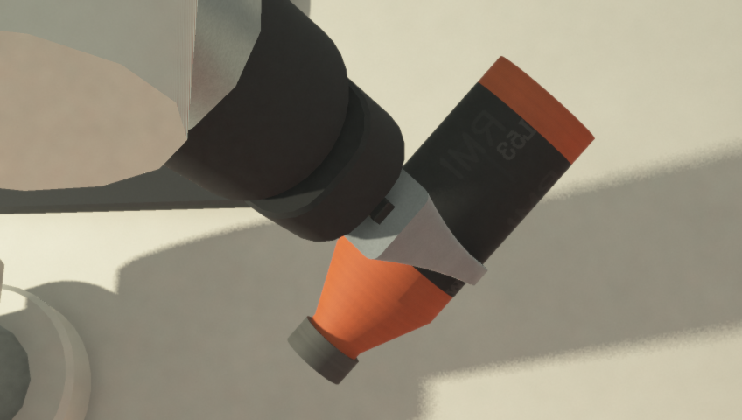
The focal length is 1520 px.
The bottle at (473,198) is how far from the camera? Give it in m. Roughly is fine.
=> 0.63 m
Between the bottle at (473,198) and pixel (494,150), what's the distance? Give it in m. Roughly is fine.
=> 0.02 m
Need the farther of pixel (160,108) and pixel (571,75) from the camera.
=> Pixel (571,75)
